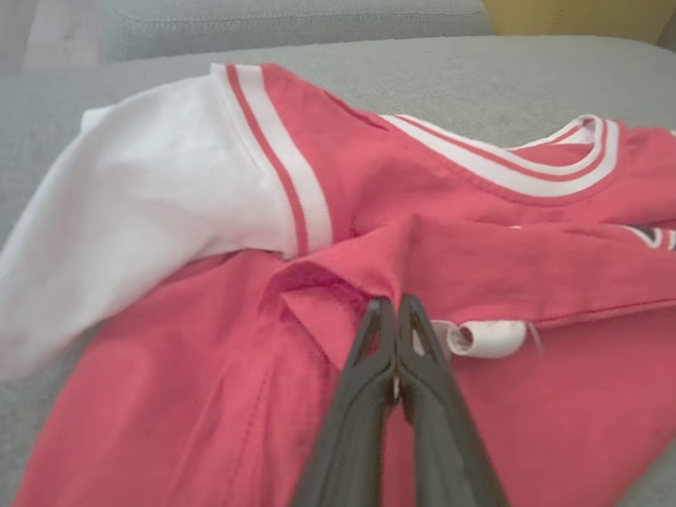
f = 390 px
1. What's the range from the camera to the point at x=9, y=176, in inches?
approximately 7.7 in
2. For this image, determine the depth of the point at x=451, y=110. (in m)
approximately 0.249 m
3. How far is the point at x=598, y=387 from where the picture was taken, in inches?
approximately 5.0 in
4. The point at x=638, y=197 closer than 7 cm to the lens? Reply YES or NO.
NO
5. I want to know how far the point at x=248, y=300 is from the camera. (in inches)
approximately 5.4 in
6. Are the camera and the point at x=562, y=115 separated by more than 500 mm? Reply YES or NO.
NO
